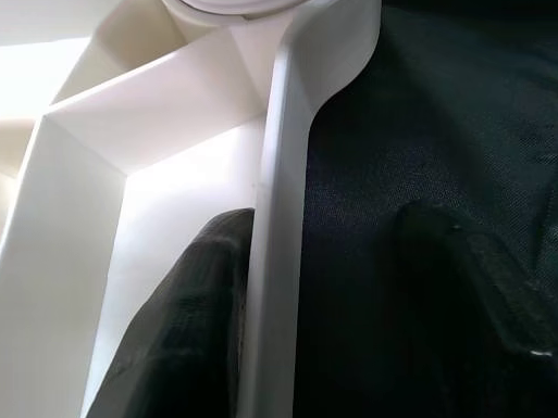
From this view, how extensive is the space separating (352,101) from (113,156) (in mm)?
69

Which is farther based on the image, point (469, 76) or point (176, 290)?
point (469, 76)

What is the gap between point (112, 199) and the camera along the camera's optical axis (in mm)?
122

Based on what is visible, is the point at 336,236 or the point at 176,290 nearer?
the point at 176,290

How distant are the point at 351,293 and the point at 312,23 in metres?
0.058

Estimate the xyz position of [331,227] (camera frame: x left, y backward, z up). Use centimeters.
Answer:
(-1.3, -10.7, -0.4)

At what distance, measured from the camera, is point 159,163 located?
132 mm

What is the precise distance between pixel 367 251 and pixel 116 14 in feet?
0.303

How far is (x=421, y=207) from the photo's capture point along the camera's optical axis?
0.095 m

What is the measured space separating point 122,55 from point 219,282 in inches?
3.48

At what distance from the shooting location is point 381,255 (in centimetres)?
10.0

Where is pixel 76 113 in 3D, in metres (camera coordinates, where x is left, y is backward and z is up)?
(0.049, -0.108, 0.023)

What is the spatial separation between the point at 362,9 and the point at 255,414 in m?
0.083

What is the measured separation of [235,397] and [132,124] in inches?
3.06

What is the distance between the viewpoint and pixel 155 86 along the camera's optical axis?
0.105 metres

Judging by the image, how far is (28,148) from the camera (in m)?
0.103

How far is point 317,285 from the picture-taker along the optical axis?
0.101m

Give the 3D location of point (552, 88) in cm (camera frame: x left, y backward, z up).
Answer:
(-6.8, -10.6, 3.0)

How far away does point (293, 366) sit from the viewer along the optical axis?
0.296 feet

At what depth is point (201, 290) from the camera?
0.065 metres

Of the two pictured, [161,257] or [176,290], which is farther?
[161,257]
